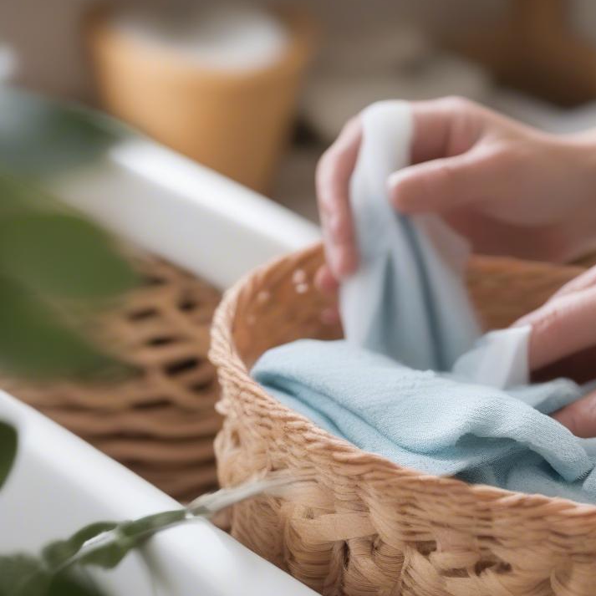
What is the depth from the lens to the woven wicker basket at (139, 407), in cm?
99.7
